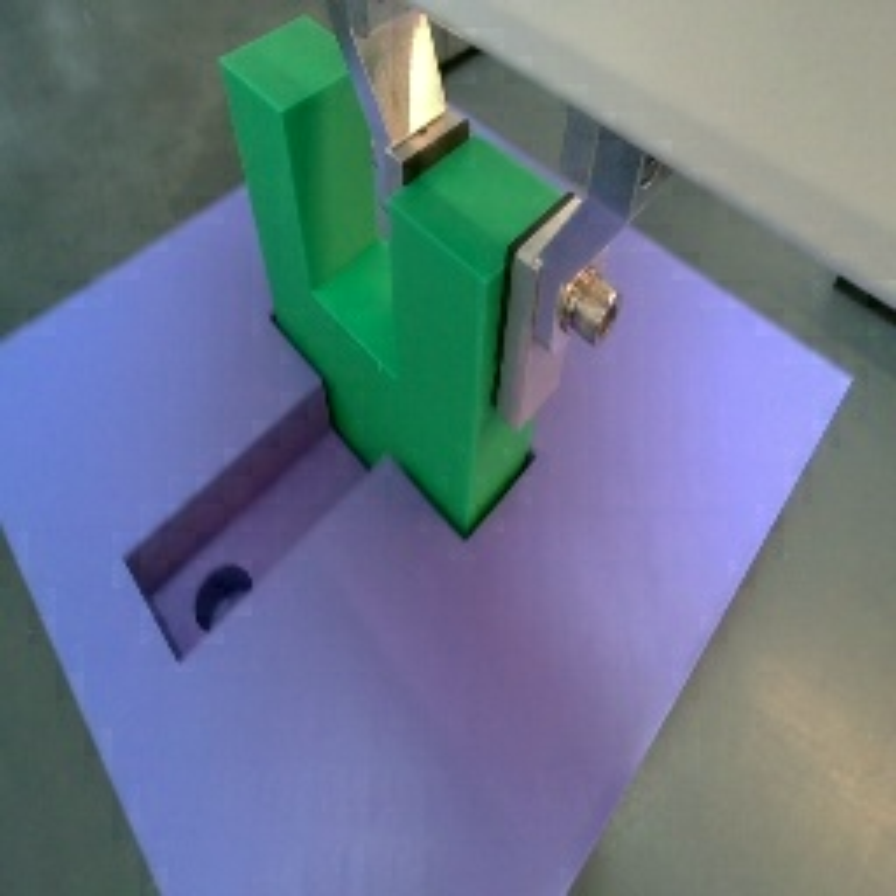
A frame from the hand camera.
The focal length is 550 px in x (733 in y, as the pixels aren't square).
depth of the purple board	141 mm
